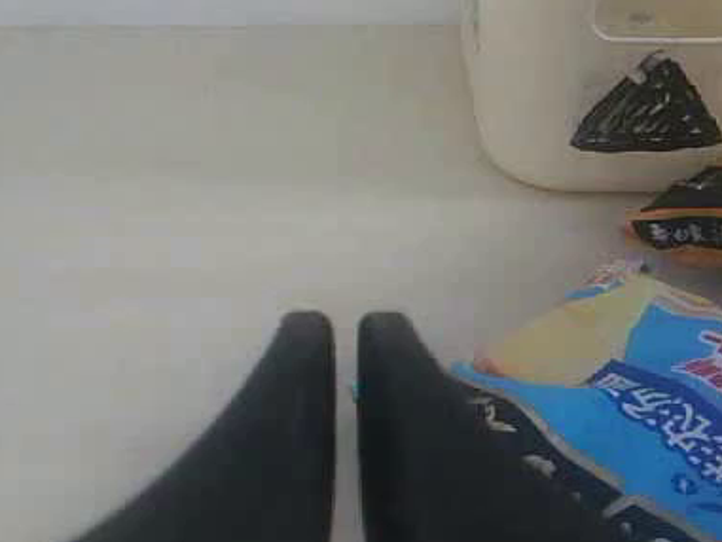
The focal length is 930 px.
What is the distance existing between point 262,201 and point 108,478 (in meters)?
0.171

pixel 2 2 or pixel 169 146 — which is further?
pixel 2 2

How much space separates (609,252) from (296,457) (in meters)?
0.366

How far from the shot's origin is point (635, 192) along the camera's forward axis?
464 millimetres

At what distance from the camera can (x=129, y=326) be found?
0.387 m

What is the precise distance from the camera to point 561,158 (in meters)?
0.446

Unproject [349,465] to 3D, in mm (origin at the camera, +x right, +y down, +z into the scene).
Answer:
(-1, 24, 119)

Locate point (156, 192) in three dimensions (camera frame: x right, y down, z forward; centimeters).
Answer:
(-10.3, -4.0, 46.7)

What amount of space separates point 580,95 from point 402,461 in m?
0.367

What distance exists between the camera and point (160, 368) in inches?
14.50

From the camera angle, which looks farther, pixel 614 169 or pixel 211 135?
pixel 211 135

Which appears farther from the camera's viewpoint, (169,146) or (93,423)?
(169,146)

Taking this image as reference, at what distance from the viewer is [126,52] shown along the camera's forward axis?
0.604 metres

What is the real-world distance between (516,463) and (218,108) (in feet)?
1.576

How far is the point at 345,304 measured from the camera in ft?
1.307

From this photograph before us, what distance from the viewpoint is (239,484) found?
7.6 centimetres

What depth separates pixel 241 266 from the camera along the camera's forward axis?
41.8cm

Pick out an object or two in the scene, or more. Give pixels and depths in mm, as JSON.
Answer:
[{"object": "triangle bin", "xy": [656, 114], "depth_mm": 426}]
